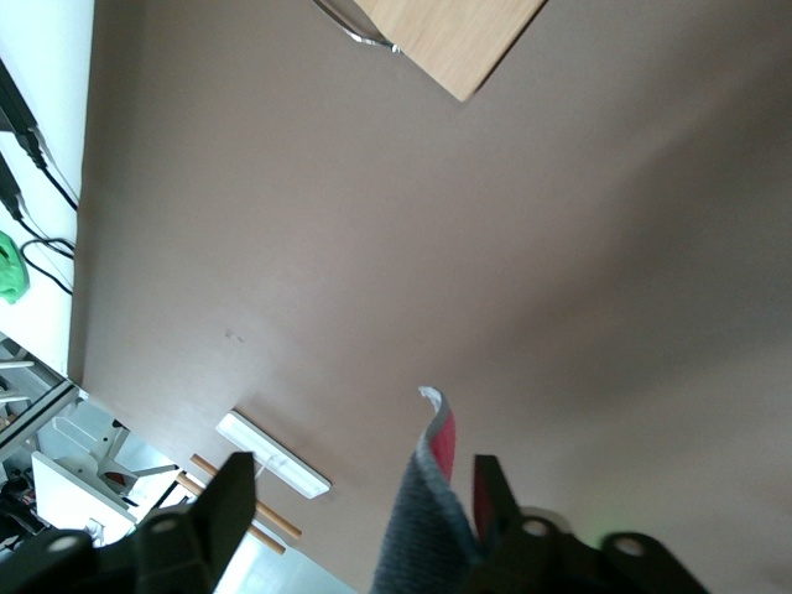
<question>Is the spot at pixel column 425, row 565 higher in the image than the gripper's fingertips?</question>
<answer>no</answer>
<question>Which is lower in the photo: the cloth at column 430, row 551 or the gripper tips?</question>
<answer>the cloth at column 430, row 551</answer>
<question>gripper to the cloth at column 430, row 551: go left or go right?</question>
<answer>right</answer>
